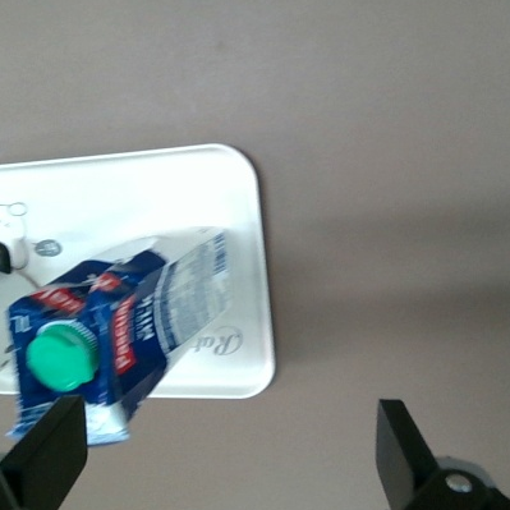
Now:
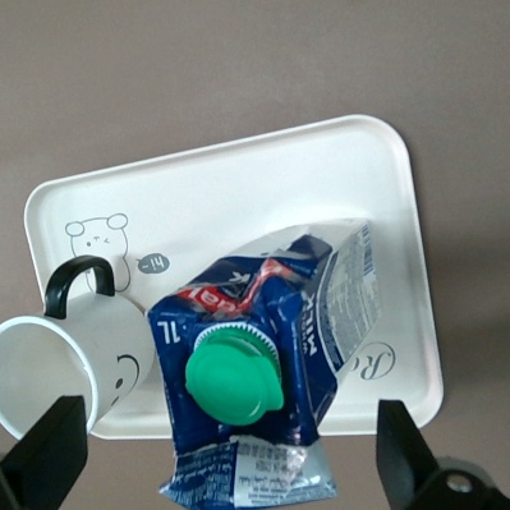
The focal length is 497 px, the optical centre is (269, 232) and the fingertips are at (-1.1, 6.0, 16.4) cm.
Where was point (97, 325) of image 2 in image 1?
out of view
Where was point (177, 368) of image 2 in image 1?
[23, 350]
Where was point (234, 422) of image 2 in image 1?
[59, 389]
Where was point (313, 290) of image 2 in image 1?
[148, 293]
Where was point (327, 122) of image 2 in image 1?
[193, 147]
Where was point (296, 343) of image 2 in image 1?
[107, 337]
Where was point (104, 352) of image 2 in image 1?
out of view
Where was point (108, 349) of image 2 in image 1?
[0, 321]
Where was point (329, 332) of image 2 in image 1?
[166, 322]
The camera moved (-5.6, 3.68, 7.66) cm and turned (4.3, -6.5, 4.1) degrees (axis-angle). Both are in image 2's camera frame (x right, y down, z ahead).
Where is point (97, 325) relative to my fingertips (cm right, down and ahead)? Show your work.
Match in image 1: out of view, so can't triangulate
Depth by eye ≈ 34.5 cm
Right of the camera = (x − centre x) × depth / focal length = (97 − 269) × 34.5 / 497 = -11.9 cm
Down from the camera = (y − centre y) × depth / focal length = (325 − 232) × 34.5 / 497 = 6.5 cm
Offset = (right, down, depth) − fingertips = (-11.9, 6.5, 34.5) − (-1.1, 6.0, 16.4) = (-10.8, 0.5, 18.1) cm
Between the fingers? no
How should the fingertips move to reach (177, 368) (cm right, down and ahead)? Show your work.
Match in image 1: (23, 350)
Lens distortion: small
Without the rotation = (23, 350) rotated by (-4.3, 6.5, -4.1) degrees = (95, 399)
Shift in x = 95 − 177 = -82 px
Pixels from centre = 95 − 269 = -174 px
Depth = (focal length × move right − pixels from centre × move ahead) / shift = (497 × (-5.6) − (-174) × 7.66) / (-82) = (-2783.2 − (-1332.84)) / (-82) = -1450.36 / (-82) = 17.7 cm
Right of the camera = (x − centre x) × depth / focal length = (177 − 269) × 17.7 / 497 = -3.3 cm
Down from the camera = (y − centre y) × depth / focal length = (368 − 232) × 17.7 / 497 = 4.8 cm
Offset = (right, down, depth) − fingertips = (-3.3, 4.8, 17.7) − (-1.1, 6.0, 16.4) = (-2.2, -1.2, 1.3) cm
Between the fingers? maybe
